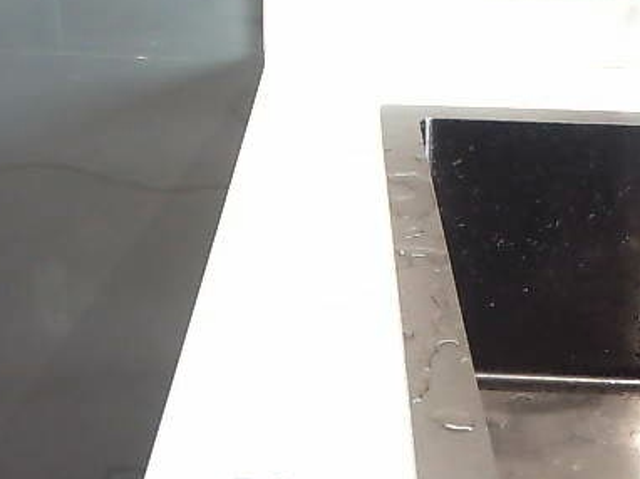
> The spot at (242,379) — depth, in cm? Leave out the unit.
26
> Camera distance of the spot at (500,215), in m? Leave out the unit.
0.49
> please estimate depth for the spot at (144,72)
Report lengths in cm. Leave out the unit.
62
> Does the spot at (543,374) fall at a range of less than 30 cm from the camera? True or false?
False.
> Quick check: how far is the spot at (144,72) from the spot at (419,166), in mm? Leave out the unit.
306
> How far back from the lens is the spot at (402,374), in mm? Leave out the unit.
260
